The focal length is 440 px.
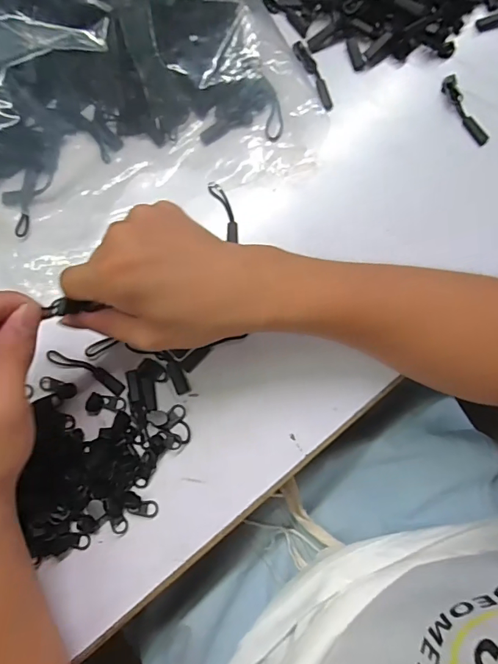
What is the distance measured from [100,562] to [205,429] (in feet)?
0.367

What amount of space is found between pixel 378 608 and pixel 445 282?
234 mm

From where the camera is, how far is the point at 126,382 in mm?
313

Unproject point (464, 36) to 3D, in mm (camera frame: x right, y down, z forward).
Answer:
(178, -244, 361)

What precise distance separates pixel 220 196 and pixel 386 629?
0.329 meters

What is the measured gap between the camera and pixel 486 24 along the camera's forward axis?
0.360m

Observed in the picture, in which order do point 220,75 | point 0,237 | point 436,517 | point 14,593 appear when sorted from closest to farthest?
point 14,593
point 220,75
point 0,237
point 436,517

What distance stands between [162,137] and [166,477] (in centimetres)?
25.6

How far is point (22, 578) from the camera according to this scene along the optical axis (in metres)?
0.253

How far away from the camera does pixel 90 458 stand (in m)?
0.294

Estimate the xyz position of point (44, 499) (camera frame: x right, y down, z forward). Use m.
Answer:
(-0.137, 0.112, 0.293)

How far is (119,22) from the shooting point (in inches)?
11.45

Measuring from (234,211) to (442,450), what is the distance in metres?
0.267

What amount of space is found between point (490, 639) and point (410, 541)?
0.143m

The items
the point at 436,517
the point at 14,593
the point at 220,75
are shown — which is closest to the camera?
the point at 14,593

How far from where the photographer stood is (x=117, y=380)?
1.025 feet

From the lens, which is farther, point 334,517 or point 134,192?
point 334,517

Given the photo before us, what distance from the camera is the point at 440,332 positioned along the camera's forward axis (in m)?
0.277

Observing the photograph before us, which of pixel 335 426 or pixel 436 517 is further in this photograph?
pixel 436 517

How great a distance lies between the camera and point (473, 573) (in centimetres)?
27.4

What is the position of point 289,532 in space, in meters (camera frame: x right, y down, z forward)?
(0.037, 0.183, 0.398)

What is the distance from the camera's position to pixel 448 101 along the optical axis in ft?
1.139

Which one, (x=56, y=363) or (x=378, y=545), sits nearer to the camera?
(x=56, y=363)
